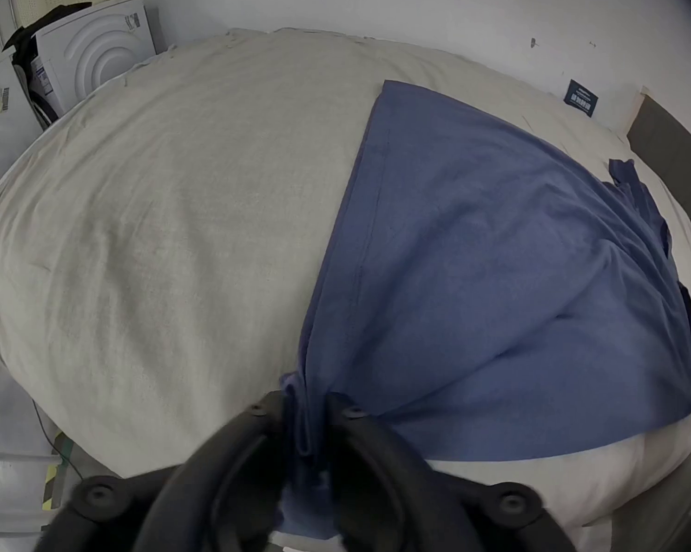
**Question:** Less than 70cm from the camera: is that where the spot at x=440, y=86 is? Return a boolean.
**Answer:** true

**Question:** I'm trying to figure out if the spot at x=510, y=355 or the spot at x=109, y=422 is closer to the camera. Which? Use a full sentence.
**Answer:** In the depth comparison of the spot at x=510, y=355 and the spot at x=109, y=422, the closer one is the spot at x=109, y=422.

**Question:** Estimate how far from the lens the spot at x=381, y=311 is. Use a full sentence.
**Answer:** In this image, the depth of the spot at x=381, y=311 is roughly 14.5cm.

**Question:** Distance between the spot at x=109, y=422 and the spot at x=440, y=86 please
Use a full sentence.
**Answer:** As the crow flies, the spot at x=109, y=422 to the spot at x=440, y=86 is 54.1cm.

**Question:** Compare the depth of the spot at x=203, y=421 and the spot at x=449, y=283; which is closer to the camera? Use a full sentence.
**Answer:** Of the two, the spot at x=203, y=421 and the spot at x=449, y=283, the one nearest the camera is the spot at x=203, y=421.

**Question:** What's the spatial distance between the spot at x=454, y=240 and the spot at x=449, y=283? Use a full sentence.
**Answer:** The direct distance between the spot at x=454, y=240 and the spot at x=449, y=283 works out to 3.6cm.

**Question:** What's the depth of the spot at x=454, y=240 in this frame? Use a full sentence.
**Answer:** The spot at x=454, y=240 lies at roughly 17.5cm from the camera.

